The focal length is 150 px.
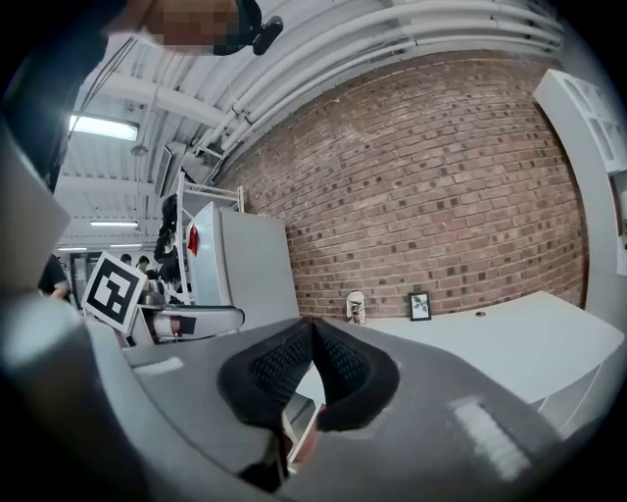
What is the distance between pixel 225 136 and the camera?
3.980 ft

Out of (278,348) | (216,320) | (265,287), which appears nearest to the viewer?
(278,348)

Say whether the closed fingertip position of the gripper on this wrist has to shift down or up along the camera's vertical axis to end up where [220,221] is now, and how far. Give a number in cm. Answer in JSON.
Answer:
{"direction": "up", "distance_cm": 18.5}

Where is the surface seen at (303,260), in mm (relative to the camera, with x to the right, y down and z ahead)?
(-80, 84, 1068)

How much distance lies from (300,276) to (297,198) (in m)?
0.577

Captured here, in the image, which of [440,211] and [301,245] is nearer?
[440,211]

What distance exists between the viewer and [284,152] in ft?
3.670

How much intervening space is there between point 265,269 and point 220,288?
0.298m

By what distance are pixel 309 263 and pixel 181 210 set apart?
102.4cm

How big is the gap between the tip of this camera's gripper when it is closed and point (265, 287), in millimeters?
777

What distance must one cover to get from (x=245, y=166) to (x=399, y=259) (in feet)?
5.549

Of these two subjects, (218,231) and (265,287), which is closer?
(218,231)

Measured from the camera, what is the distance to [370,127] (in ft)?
2.467

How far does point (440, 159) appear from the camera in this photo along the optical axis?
57.9 cm

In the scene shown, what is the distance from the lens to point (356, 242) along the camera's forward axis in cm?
86.2

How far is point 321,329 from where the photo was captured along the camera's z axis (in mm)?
91

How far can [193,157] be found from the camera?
4.169 ft

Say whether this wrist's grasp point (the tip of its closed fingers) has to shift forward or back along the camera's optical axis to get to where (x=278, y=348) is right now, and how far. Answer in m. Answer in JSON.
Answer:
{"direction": "back", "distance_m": 0.039}

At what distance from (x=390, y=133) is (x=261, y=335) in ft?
3.531

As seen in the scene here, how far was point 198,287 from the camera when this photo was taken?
74.0 cm

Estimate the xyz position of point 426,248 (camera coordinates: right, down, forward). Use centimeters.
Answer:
(58.1, -0.1, 66.3)

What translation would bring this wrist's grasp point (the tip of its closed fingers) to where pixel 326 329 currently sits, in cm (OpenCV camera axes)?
(1.5, -0.1, -1.8)

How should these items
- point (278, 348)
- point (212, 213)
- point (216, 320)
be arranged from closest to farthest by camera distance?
point (278, 348) → point (216, 320) → point (212, 213)

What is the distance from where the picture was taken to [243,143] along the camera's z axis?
4.520 ft

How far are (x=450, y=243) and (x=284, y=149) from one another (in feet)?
4.438

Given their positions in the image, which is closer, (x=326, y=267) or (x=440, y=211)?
(x=440, y=211)

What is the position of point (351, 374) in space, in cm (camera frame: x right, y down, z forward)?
(1.9, 6.6, 6.3)
